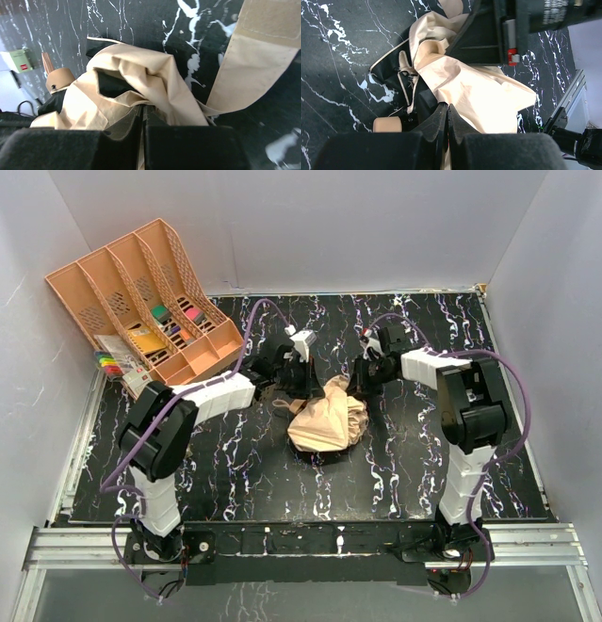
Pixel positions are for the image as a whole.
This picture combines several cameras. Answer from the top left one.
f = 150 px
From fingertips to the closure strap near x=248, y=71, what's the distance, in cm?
9.3 centimetres.

